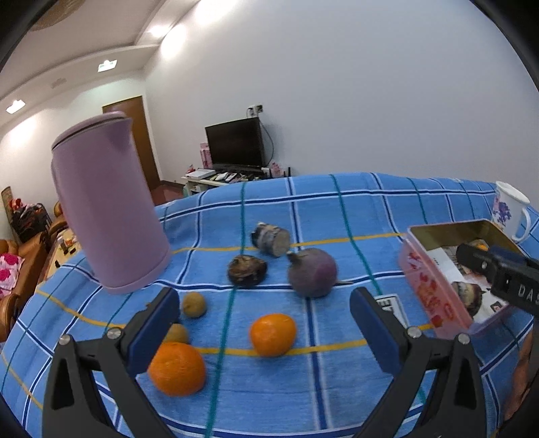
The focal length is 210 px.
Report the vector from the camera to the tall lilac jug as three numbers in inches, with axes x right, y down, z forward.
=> (-7.3, -1.2, 7.6)
